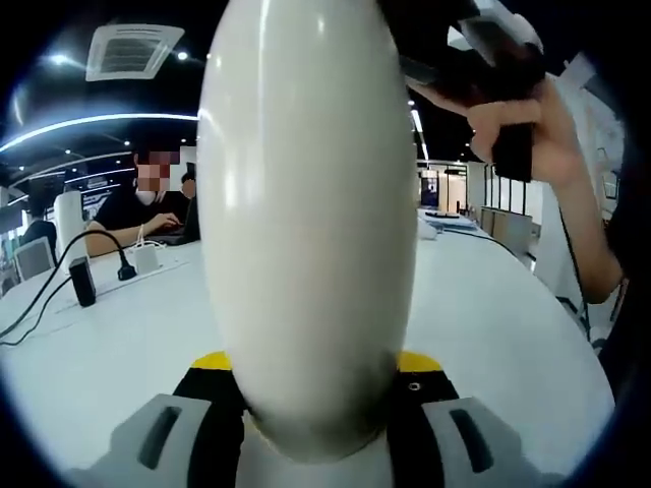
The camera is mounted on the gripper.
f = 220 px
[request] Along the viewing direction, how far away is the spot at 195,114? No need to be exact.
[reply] I'd estimate 2.73 m.
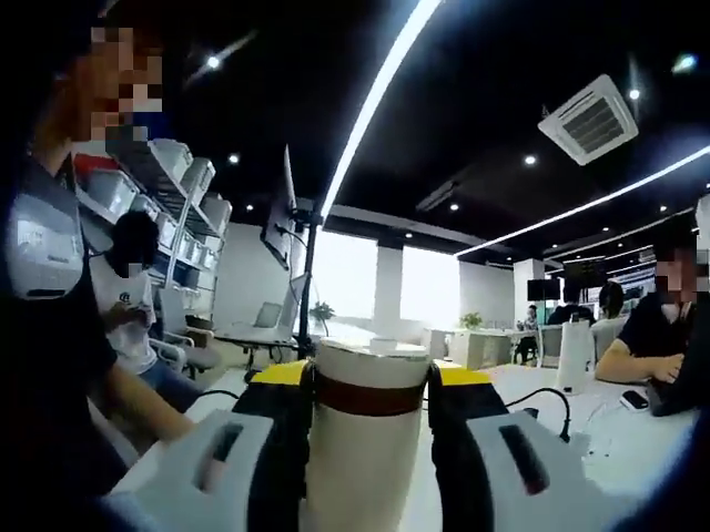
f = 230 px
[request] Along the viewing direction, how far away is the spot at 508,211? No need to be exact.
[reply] I'd estimate 3.68 m.
